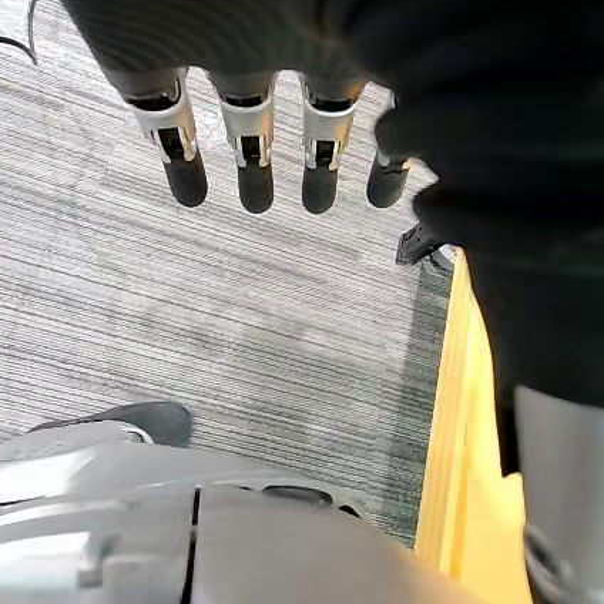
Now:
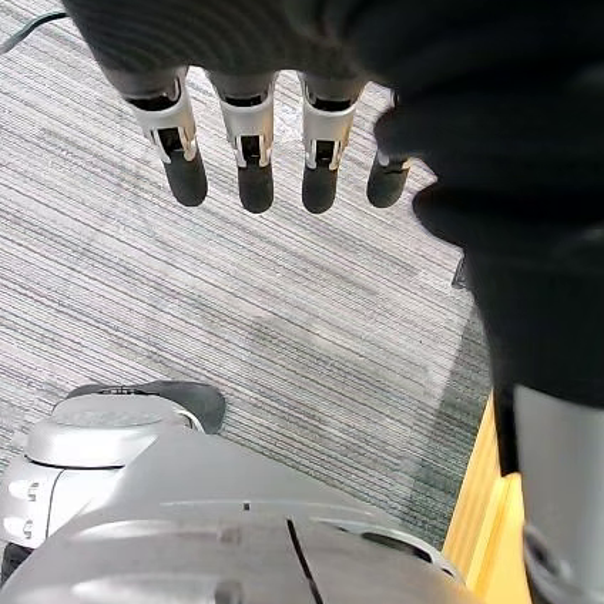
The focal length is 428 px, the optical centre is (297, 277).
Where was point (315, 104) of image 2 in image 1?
on the gripper
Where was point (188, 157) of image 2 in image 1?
on the gripper
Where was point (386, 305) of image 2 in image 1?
[337, 292]
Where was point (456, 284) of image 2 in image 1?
[400, 260]
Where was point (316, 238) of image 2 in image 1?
[258, 237]
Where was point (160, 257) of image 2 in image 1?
[99, 280]
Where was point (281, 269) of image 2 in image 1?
[228, 274]
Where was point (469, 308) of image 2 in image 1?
[417, 283]
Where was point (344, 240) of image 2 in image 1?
[285, 234]
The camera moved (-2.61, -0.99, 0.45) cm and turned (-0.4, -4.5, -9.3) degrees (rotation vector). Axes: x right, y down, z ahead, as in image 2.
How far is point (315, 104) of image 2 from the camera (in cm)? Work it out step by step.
Same point in image 1: it moves with the camera, so can't triangulate
Depth: about 13.7 cm
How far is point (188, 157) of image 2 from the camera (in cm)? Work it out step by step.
Same point in image 1: it moves with the camera, so can't triangulate
Depth: about 16.3 cm
